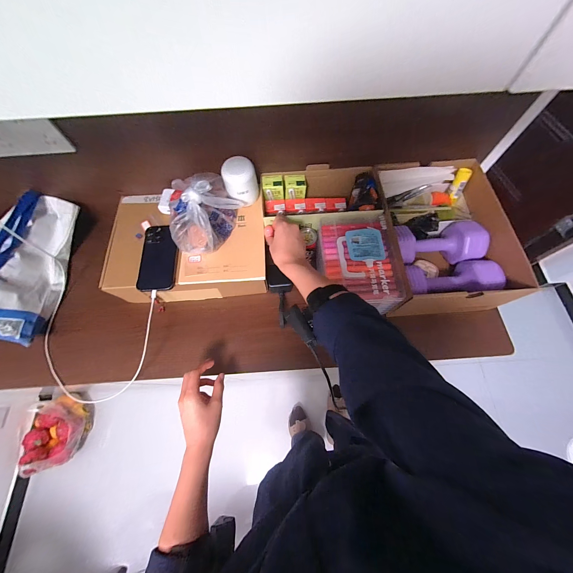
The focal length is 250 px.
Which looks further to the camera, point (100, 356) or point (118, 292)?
point (100, 356)

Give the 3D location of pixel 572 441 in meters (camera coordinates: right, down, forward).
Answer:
(1.977, 1.068, 1.695)

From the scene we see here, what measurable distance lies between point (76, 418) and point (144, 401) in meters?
0.403

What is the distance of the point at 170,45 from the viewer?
509 millimetres

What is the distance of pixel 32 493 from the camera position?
1.261 meters

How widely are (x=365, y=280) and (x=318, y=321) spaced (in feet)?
0.609

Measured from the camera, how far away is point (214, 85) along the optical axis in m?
0.596

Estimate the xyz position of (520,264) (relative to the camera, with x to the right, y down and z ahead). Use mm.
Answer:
(488, -46, 512)

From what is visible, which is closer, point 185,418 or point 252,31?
point 185,418

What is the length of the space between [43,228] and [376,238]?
0.809 meters

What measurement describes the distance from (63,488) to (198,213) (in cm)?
183.2

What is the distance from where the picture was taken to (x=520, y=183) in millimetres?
1601

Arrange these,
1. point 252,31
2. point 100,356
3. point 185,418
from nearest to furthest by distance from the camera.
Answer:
point 185,418 < point 252,31 < point 100,356

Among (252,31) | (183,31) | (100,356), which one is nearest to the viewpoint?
(183,31)

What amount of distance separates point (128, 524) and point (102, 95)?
2.148 metres

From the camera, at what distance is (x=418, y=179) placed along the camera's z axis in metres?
0.626

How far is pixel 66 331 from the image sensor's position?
24.69 inches

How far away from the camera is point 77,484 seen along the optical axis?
138.3 cm

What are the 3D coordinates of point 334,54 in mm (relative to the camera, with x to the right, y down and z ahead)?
(122, -594, 628)

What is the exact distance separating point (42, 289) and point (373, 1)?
3.346 feet

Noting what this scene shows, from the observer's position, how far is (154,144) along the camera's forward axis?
0.586m

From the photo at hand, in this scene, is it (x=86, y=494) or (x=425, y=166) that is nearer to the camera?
(x=425, y=166)

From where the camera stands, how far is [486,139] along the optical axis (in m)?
0.581
